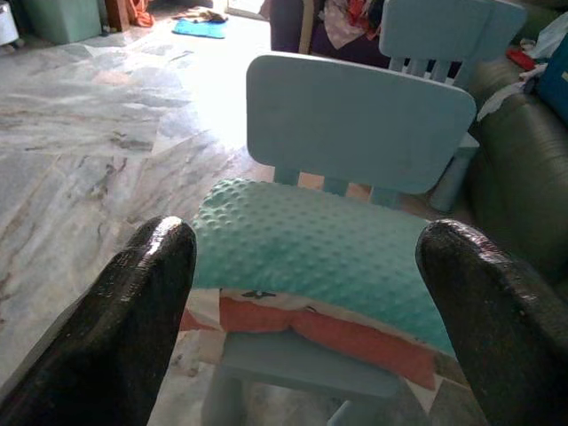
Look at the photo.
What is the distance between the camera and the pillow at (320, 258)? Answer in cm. 52.0 centimeters.
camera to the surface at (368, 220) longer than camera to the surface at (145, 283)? Yes.
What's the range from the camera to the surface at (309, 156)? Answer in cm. 65.9 centimeters.
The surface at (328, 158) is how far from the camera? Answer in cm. 65.8 centimeters.
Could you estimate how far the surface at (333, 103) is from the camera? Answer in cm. 60.5 centimeters.
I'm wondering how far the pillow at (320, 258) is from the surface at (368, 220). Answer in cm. 11.6 centimeters.
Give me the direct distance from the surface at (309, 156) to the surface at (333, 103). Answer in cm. 10.4 centimeters.
